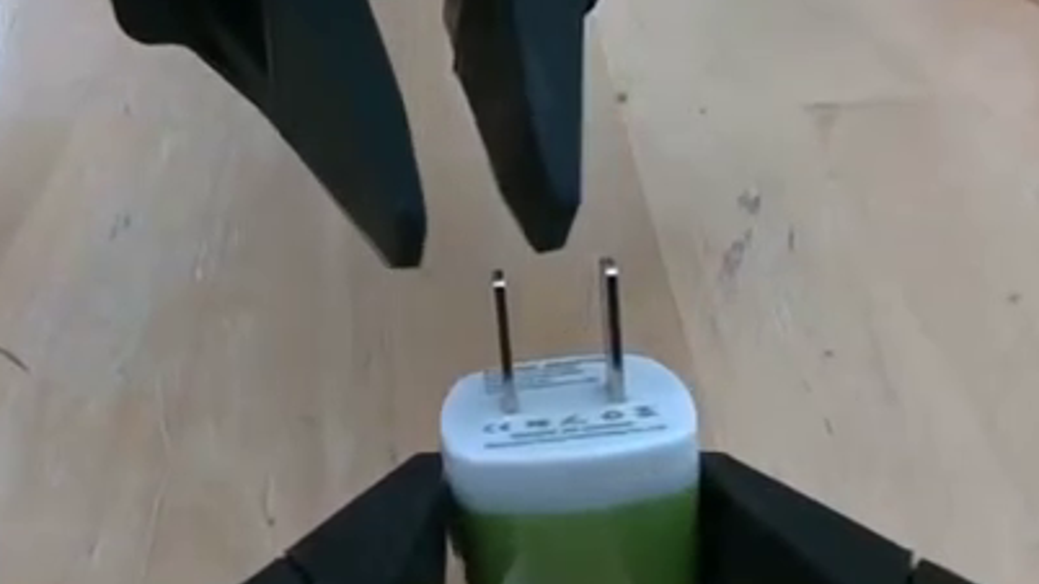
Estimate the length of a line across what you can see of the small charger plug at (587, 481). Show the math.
True span ≈ 2.8 cm
Endpoints: (451, 489), (699, 475)
Span in the image = √((699 − 451)² + (489 − 475)²) = 248 px
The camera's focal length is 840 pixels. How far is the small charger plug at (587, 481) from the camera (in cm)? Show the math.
Distance = focal length × true span / span in the image = 840 × 2.8 / 248 = 9.5 cm
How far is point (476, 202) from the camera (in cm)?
19.1
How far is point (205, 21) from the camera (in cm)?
12.7
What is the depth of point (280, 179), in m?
0.199
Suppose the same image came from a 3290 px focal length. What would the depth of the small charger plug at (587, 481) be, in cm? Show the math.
Distance = focal length × true span / span in the image = 3290 × 2.8 / 248 = 37.1 cm
